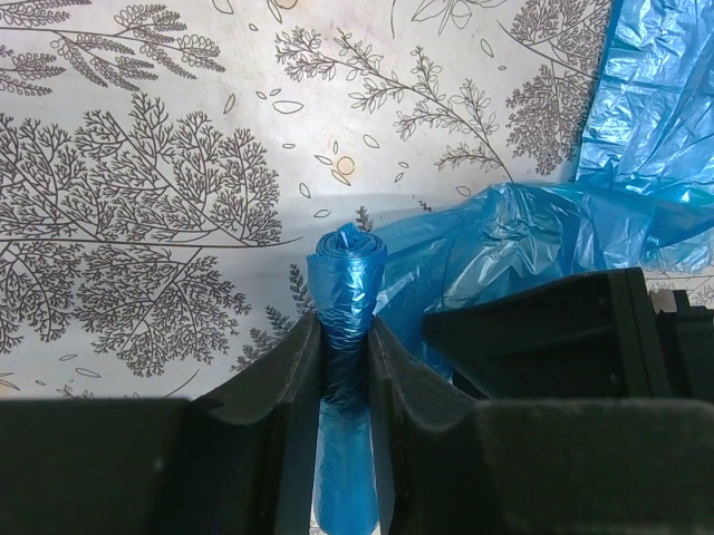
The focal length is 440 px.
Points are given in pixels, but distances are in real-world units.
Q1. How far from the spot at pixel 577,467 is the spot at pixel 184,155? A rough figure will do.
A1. 6 in.

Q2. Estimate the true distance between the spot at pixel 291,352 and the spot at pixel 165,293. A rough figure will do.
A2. 3 in.

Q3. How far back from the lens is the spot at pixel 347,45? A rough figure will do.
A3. 6 in.

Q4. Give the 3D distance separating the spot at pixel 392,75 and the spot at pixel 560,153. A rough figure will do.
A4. 4 in.

